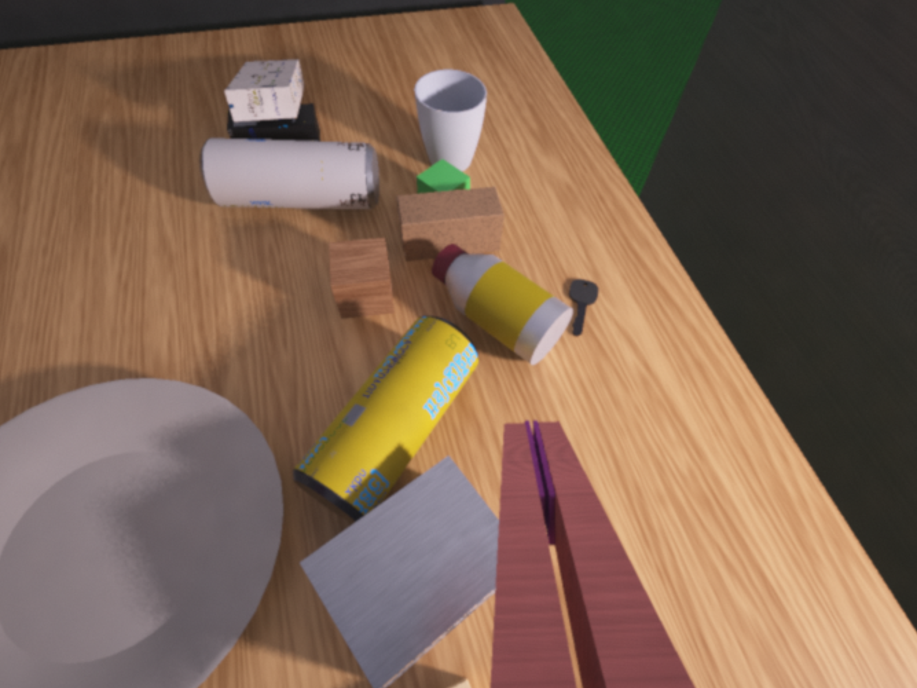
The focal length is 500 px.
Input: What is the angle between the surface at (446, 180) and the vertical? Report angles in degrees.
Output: 90
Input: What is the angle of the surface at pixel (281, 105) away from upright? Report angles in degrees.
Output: 20
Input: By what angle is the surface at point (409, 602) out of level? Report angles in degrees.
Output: 0
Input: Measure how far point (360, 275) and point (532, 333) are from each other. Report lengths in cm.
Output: 12.9
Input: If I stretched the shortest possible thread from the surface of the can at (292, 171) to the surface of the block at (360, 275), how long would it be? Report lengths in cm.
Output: 5.8
